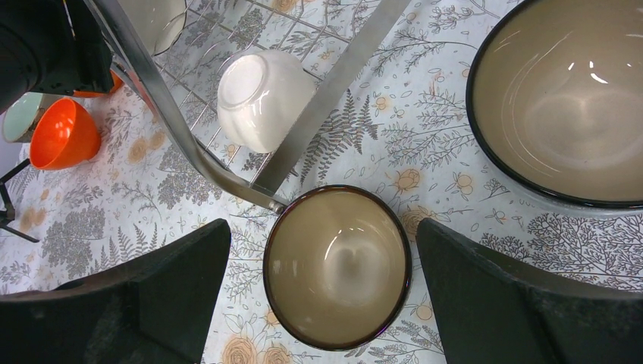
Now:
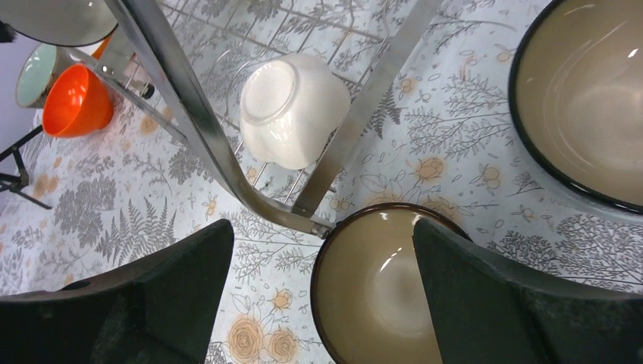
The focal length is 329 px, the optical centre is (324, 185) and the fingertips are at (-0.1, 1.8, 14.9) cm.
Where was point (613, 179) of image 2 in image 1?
[568, 178]
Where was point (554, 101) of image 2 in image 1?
[510, 111]
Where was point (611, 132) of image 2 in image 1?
[563, 136]
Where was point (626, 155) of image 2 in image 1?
[578, 156]
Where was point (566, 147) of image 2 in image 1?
[524, 151]
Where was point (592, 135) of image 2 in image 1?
[547, 139]
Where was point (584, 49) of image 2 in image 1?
[533, 62]
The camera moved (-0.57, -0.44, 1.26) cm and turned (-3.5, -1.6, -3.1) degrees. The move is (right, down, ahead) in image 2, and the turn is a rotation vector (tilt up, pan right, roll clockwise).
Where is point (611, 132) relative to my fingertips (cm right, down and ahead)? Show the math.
In image 1: (563, 136)
Lens distortion: small
Without the rotation = (563, 136) rotated by (3.5, 1.6, 3.1) degrees = (583, 128)
Parallax in x = 583 - 611 = -28 px
Pixels from centre = 583 - 324 = 259 px
Depth = (focal length * move right - pixels from centre * move ahead) / parallax = (329 * (-0.57) - 259 * 1.26) / (-28) = (-187.53 - 326.34) / (-28) = -513.87 / (-28) = 18.4 cm
Right of the camera ~ 16.3 cm
Down from the camera ~ -3.0 cm
From the fingertips = (right, down, depth) - fingertips = (16.3, -3.0, 18.4) - (-0.1, 1.8, 14.9) = (16.4, -4.8, 3.5) cm
Between the fingers? no
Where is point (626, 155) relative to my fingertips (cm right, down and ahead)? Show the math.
In image 1: (578, 156)
Lens distortion: small
Without the rotation = (578, 156) rotated by (3.5, 1.6, 3.1) degrees = (596, 149)
Parallax in x = 596 - 626 = -30 px
Pixels from centre = 596 - 324 = 272 px
Depth = (focal length * move right - pixels from centre * move ahead) / parallax = (329 * (-0.57) - 272 * 1.26) / (-30) = (-187.53 - 342.72) / (-30) = -530.25 / (-30) = 17.7 cm
Right of the camera ~ 16.5 cm
Down from the camera ~ -1.6 cm
From the fingertips = (right, down, depth) - fingertips = (16.5, -1.6, 17.7) - (-0.1, 1.8, 14.9) = (16.6, -3.4, 2.8) cm
Between the fingers? no
